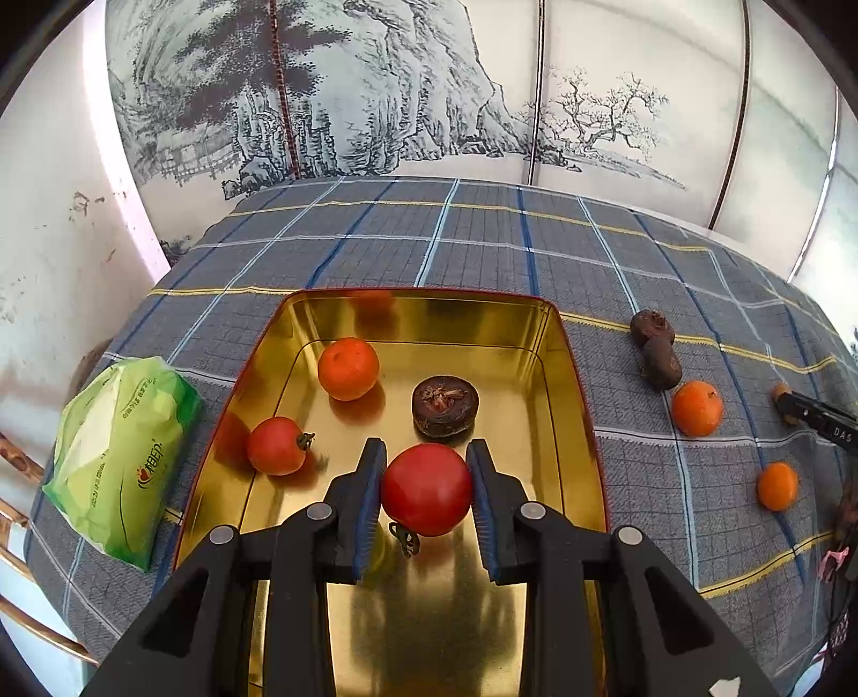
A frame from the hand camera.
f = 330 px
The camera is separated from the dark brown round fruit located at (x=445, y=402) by 18 centimeters.
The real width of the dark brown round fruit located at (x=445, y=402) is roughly 4 centimeters.
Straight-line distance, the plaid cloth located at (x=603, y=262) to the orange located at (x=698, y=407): 22 centimeters.
